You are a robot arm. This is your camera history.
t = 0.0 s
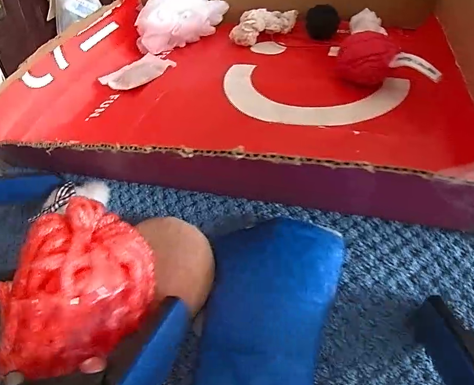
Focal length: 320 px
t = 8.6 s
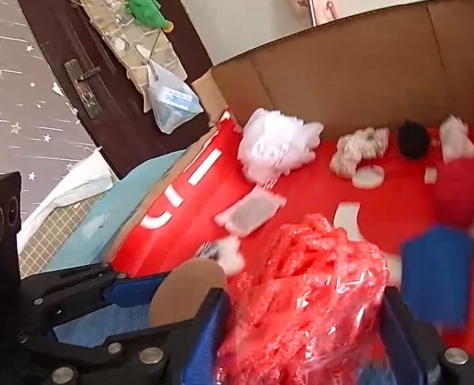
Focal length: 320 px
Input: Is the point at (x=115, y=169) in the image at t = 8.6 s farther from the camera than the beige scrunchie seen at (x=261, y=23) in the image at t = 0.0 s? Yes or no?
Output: yes
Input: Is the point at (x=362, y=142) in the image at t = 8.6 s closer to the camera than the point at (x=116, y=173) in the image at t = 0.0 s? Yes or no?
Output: no
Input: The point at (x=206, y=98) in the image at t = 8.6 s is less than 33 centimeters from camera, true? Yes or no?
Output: no
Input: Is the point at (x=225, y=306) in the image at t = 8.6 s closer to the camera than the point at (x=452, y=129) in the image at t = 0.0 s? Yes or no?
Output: yes
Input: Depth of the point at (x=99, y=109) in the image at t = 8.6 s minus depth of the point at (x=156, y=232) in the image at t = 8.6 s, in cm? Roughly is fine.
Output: 86 centimeters
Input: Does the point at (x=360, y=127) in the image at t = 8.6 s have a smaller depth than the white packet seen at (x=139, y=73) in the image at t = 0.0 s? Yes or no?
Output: no
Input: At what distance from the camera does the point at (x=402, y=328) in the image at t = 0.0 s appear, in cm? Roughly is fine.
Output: 10 centimeters
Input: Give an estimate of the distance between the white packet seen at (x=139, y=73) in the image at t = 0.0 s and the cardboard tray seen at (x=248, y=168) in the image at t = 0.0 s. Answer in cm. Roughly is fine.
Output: 21 centimeters
